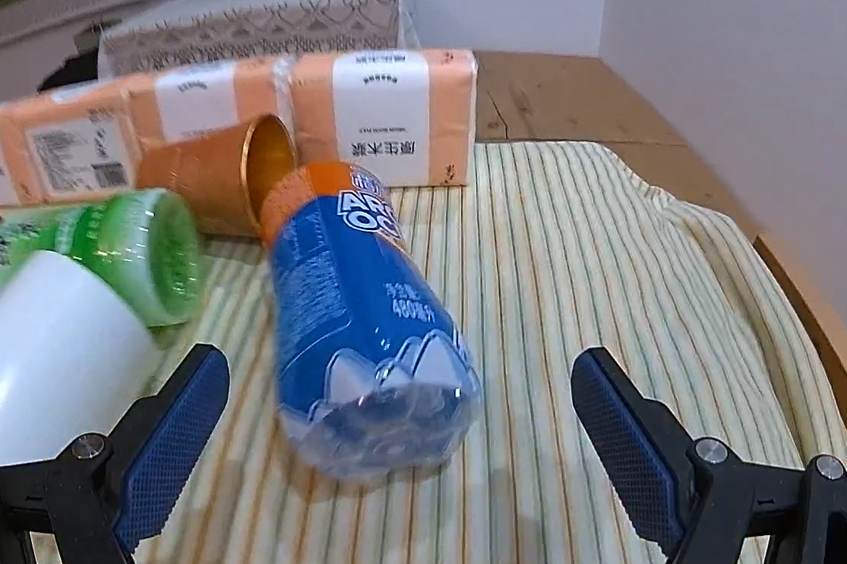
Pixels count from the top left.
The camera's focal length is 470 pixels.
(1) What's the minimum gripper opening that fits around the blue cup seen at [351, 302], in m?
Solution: Approximately 0.057 m.
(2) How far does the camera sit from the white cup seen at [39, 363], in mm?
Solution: Approximately 121 mm.
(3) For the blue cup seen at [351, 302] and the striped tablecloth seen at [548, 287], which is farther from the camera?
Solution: The striped tablecloth.
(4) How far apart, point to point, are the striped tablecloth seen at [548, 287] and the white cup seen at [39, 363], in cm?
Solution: Approximately 23.1 cm.
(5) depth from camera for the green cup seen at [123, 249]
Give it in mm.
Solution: Approximately 175 mm.
